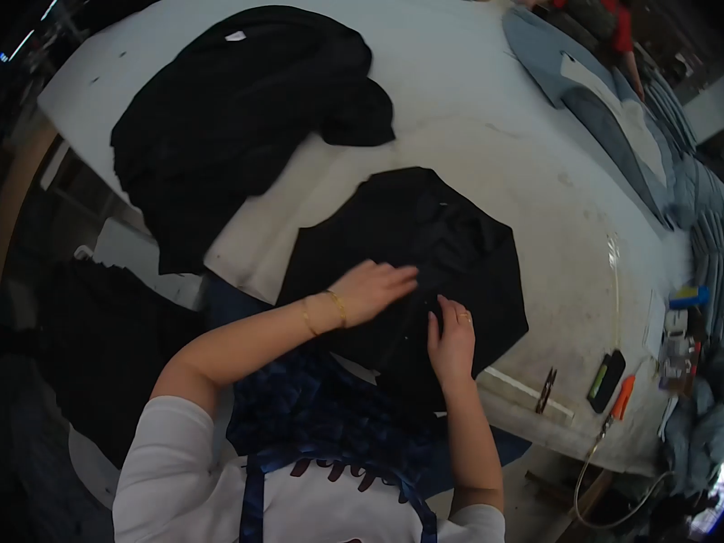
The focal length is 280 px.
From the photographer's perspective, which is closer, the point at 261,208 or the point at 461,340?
the point at 461,340

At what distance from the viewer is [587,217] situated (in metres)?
0.554

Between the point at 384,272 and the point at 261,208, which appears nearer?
the point at 384,272

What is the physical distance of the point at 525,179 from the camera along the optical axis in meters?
0.556

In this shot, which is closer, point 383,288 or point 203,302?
point 383,288

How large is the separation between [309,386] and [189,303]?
1.052ft

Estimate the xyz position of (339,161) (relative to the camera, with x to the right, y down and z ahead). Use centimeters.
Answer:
(-4.4, -20.8, 49.6)

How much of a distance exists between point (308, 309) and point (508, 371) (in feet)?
1.277

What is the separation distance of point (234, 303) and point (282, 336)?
0.253m

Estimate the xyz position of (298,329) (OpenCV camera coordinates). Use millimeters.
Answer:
(-82, 75, 349)

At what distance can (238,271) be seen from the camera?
45.2cm

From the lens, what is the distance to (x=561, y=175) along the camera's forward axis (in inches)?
22.85

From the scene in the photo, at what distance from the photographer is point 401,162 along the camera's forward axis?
1.682ft

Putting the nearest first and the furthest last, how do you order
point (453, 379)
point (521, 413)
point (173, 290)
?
1. point (453, 379)
2. point (521, 413)
3. point (173, 290)

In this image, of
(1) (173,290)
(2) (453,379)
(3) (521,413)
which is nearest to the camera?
(2) (453,379)

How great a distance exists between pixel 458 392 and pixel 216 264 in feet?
1.481

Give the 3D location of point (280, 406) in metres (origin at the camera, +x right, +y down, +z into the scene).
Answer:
(-0.143, 0.235, 0.431)

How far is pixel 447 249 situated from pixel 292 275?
0.271 metres

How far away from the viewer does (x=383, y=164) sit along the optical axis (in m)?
0.508

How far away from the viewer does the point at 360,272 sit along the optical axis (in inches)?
16.04

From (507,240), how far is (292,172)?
427mm

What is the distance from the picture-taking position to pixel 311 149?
49.6 centimetres

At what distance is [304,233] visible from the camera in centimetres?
46.4
